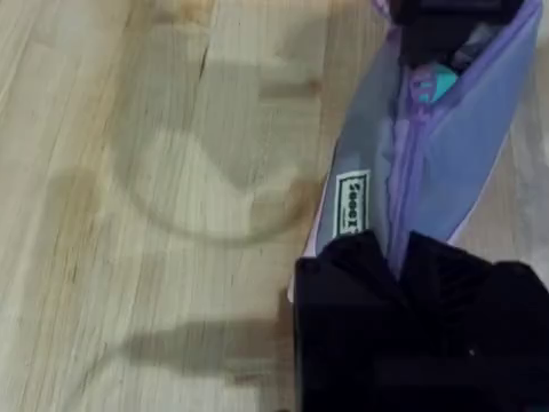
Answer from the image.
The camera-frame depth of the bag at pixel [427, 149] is 19.0 cm.
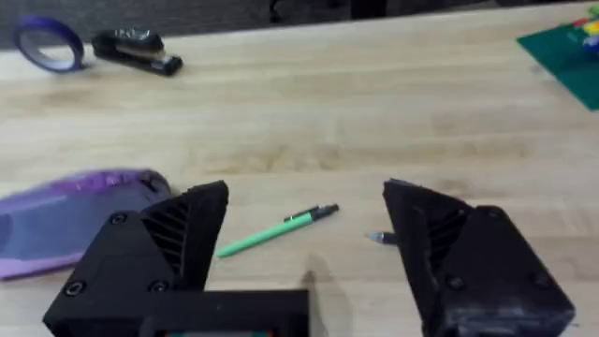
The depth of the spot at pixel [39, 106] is 57.0 cm.
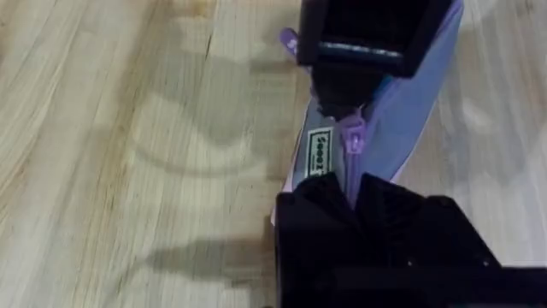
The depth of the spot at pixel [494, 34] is 32.3 cm.
